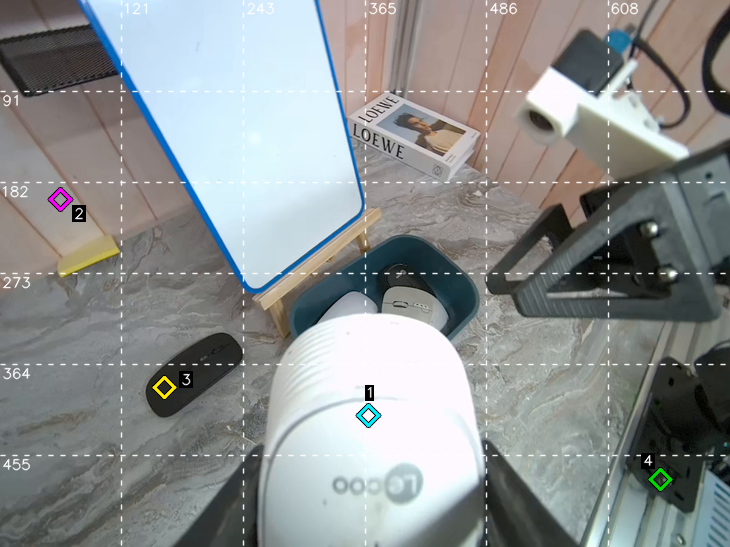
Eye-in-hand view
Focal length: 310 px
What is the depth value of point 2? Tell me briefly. Maybe 437 mm.
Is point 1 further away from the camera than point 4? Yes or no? No.
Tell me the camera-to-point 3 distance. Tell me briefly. It's 362 mm away.
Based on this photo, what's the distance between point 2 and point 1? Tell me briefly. Looks like 577 mm.
